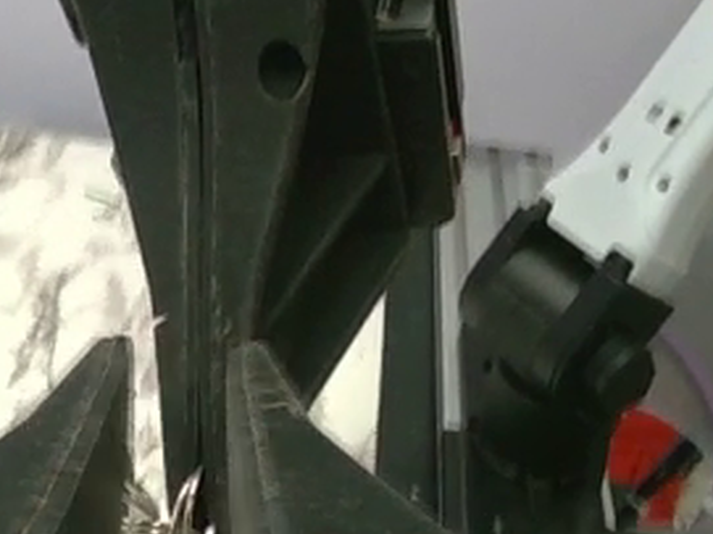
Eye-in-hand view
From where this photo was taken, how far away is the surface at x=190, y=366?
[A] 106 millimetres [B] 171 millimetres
[B]
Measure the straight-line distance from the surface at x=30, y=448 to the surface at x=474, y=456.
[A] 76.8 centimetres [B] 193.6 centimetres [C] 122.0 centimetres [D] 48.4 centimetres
[D]
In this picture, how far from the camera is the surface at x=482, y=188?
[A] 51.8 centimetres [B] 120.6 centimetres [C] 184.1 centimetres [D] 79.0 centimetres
[D]
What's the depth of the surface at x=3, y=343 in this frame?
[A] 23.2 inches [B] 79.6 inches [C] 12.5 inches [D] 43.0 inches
[A]
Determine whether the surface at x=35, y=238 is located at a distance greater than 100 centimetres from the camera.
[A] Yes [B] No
[B]
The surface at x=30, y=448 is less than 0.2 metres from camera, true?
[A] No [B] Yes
[B]
